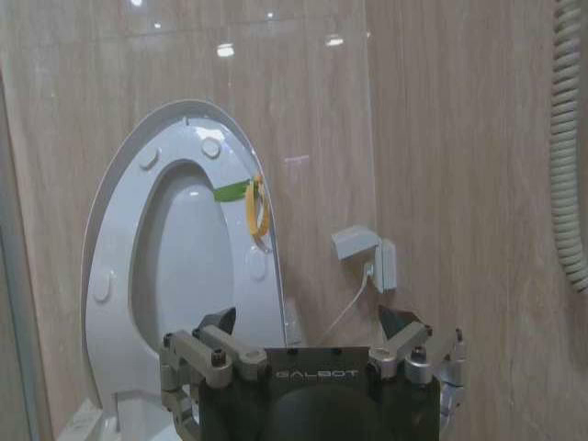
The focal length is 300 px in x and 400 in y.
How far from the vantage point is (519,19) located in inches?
14.08

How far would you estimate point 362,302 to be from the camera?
937 millimetres

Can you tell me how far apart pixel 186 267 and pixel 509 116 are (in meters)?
0.592

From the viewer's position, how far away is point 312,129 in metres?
0.910

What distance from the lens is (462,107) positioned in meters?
0.471

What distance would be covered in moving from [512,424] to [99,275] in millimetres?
707

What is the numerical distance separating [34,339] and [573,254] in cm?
125.8

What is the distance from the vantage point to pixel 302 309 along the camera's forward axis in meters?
0.938

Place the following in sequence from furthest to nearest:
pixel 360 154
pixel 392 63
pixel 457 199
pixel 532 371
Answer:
pixel 360 154 > pixel 392 63 > pixel 457 199 > pixel 532 371

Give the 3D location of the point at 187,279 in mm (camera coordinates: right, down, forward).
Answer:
(-231, 90, 631)

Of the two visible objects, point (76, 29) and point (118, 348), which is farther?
point (76, 29)

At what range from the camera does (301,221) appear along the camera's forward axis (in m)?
0.927

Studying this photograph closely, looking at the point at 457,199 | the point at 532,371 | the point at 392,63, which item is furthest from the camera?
the point at 392,63

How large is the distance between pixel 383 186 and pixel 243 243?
1.518ft

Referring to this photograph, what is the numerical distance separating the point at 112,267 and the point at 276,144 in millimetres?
509

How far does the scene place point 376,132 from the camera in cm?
87.3

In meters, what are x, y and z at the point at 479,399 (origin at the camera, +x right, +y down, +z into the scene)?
(0.293, 0.212, 0.472)

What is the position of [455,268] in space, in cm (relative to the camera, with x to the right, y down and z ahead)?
(27.7, 5.9, 51.7)

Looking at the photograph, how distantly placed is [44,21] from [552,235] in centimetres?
123.9

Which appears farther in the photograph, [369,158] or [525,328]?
[369,158]

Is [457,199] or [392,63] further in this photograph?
[392,63]

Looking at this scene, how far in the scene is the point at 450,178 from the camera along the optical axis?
51.5 cm

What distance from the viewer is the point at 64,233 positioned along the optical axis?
89.8cm
